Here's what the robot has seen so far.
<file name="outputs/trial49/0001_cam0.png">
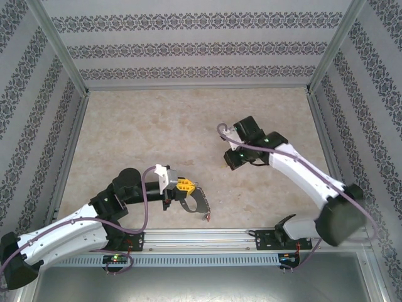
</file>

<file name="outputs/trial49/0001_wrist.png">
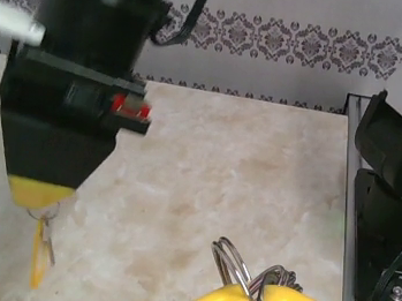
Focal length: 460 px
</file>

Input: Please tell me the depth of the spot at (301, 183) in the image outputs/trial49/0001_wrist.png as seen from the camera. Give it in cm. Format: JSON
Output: {"result_cm": 52.7}
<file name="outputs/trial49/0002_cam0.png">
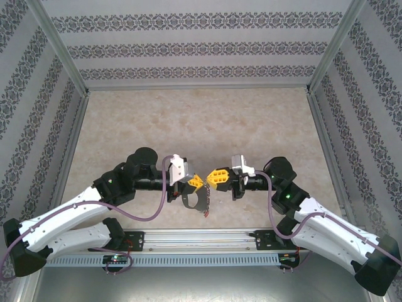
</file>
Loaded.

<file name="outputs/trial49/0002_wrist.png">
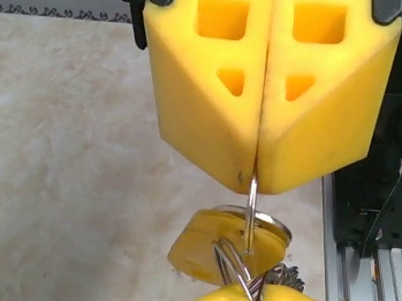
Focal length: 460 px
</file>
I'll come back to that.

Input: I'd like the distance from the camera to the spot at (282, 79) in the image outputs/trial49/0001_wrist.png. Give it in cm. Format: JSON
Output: {"result_cm": 74.0}
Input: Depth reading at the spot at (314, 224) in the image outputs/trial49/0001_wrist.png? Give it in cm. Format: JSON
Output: {"result_cm": 47.3}
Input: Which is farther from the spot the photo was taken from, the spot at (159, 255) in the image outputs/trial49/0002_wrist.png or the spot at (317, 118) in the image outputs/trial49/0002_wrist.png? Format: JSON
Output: {"result": "spot at (159, 255) in the image outputs/trial49/0002_wrist.png"}
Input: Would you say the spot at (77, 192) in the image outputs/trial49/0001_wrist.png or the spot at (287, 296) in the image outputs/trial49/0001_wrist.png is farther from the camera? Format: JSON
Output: {"result": "spot at (77, 192) in the image outputs/trial49/0001_wrist.png"}
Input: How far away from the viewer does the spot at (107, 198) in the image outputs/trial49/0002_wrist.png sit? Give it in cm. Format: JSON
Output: {"result_cm": 45.7}
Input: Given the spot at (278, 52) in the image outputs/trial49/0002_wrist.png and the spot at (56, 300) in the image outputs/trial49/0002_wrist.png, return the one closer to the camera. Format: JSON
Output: {"result": "spot at (278, 52) in the image outputs/trial49/0002_wrist.png"}
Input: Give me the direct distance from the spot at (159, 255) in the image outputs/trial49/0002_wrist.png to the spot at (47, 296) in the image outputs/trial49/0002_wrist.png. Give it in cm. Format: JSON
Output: {"result_cm": 9.6}
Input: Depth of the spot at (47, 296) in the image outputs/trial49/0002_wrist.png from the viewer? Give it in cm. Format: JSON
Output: {"result_cm": 38.9}
